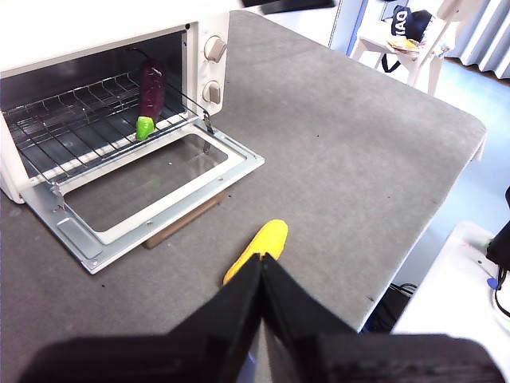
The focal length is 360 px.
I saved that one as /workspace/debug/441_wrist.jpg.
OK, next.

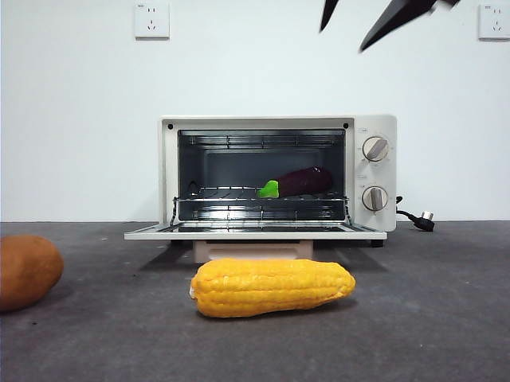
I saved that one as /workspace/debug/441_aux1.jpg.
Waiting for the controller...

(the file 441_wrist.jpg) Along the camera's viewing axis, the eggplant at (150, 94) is 54 cm out.
